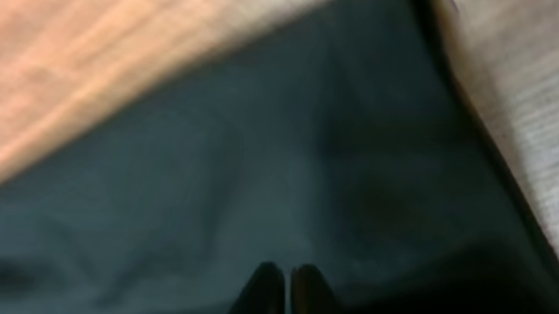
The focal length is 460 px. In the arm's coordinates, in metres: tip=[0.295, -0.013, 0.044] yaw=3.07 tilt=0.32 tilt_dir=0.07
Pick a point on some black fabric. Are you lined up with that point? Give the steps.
Black fabric: at (307, 155)
Where the gripper would land: (339, 164)
Error right in the picture ~ -0.010 m
Error up in the picture ~ 0.001 m
Picture right, in the arm's axes = (cos(yaw), sin(yaw)) = (cos(3.07), sin(3.07)) = (-0.997, 0.072)
Picture up, in the arm's axes = (-sin(yaw), cos(yaw)) = (-0.072, -0.997)
Move = error right * picture right + error up * picture up = -0.010 * (-0.997, 0.072) + 0.001 * (-0.072, -0.997) = (0.010, -0.002) m
New position = tip + move = (0.295, -0.013) + (0.010, -0.002) = (0.305, -0.015) m
Distance to move = sqrt(0.010**2 + (-0.002)**2) = 0.010 m
Lined up (within 0.02 m)? 0.010 < 0.02, so yes
